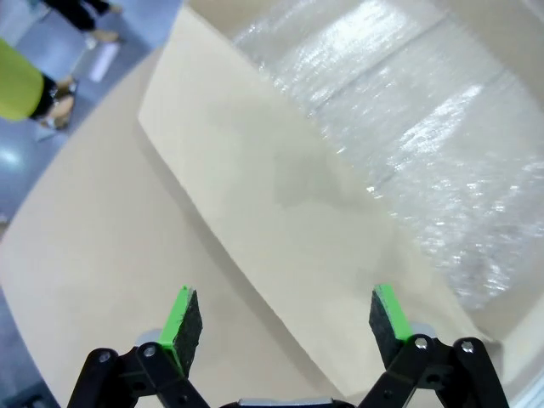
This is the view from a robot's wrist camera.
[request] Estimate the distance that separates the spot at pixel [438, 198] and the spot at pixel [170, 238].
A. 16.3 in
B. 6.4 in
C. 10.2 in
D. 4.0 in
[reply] C. 10.2 in
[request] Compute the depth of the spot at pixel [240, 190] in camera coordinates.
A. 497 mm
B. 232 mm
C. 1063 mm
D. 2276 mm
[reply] B. 232 mm
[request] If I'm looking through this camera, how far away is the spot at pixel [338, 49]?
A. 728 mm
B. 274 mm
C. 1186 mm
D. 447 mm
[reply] B. 274 mm
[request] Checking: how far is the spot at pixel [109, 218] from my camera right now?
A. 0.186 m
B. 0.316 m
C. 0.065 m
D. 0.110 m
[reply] B. 0.316 m
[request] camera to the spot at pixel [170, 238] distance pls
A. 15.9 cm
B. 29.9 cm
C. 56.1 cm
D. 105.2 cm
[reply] B. 29.9 cm
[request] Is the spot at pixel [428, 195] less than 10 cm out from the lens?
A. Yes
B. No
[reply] B. No
